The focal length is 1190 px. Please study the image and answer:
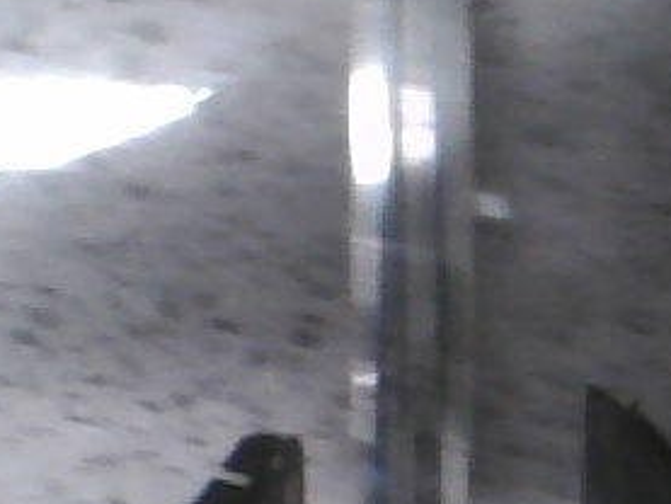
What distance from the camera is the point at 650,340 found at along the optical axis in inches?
5.51

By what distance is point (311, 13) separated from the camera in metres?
0.129

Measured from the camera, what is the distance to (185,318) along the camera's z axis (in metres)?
0.141

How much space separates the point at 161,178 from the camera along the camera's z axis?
13.5cm

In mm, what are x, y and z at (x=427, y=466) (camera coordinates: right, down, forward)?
(11, 26, 146)

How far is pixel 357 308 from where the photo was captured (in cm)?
14.0

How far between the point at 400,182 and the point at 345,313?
0.056ft

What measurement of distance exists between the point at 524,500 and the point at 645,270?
3.3 centimetres

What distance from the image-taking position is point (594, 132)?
13.2 centimetres

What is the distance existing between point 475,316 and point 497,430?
0.015 meters

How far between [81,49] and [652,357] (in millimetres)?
74

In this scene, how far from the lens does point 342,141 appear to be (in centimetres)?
13.3

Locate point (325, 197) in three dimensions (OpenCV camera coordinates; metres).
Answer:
(-0.001, -0.006, 0.136)

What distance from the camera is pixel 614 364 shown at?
141 millimetres
